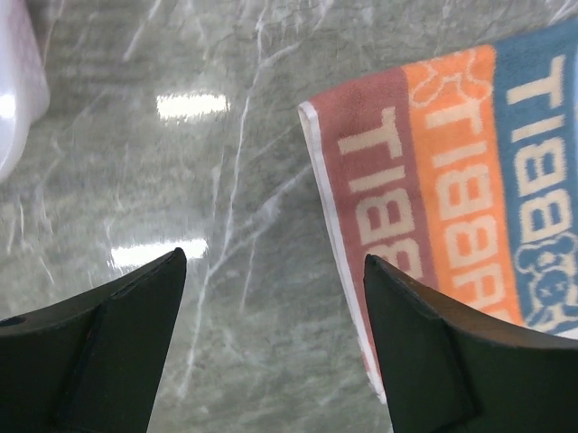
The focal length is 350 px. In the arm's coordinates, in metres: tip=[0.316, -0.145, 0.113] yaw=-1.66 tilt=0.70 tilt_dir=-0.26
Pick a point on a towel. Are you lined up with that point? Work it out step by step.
Towel: at (442, 155)
Spot straight below the gripper: (259, 216)
Gap right in the picture ≈ 0.127 m
Gap up in the picture ≈ 0.043 m
Picture right, in the arm's axes = (cos(yaw), sin(yaw)) = (cos(-1.66), sin(-1.66)) = (-0.089, -0.996)
Picture up, in the arm's axes = (-sin(yaw), cos(yaw)) = (0.996, -0.089)
Move = gap right × picture right + gap up × picture up = 0.127 × (-0.089, -0.996) + 0.043 × (0.996, -0.089) = (0.032, -0.130) m
Goal = tip + move = (0.316, -0.145) + (0.032, -0.130) = (0.348, -0.275) m
Length of the move = √(0.032² + (-0.130)²) = 0.134 m
Lined up (within 0.02 m)? 0.134 ≥ 0.02, so no
